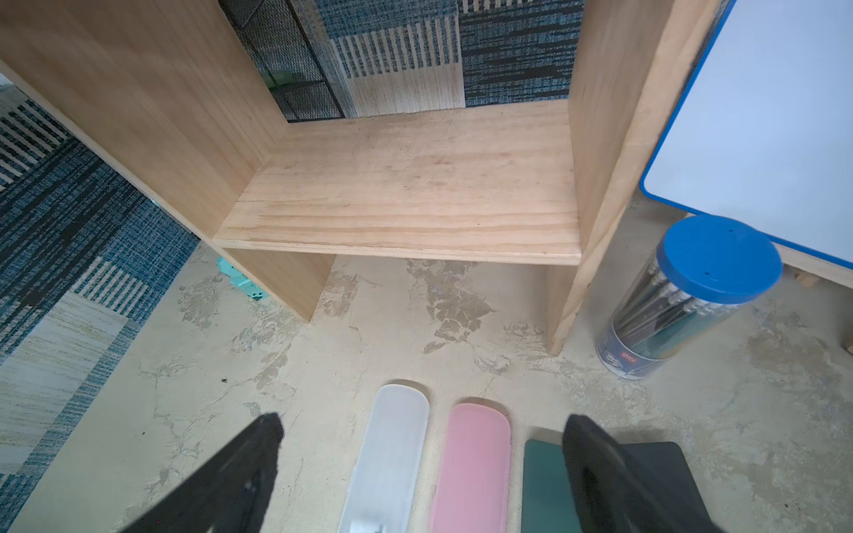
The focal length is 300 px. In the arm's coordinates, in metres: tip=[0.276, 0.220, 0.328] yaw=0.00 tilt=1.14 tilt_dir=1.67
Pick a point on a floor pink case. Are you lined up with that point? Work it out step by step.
Floor pink case: pixel (469, 506)
Spot straight below the gripper: (479, 494)
Offset right in the picture: about -0.012 m
Offset up in the picture: about -0.010 m
Picture right, in the arm's axes = (cos(yaw), sin(yaw)) = (cos(0.00), sin(0.00)) = (1.000, 0.000)
Picture up, in the arm's axes = (-sin(yaw), cos(yaw)) = (0.000, 1.000)
Move = offset right * picture right + offset up * picture up = -0.012 * (1.000, 0.000) + (-0.010) * (0.000, 1.000) = (-0.012, -0.010) m
Goal = tip + move = (0.276, 0.220) + (-0.012, -0.010) = (0.264, 0.210) m
Distance to move = sqrt((-0.012)^2 + (-0.010)^2) = 0.016 m
Lined up (within 0.02 m)? 0.016 < 0.02, so yes
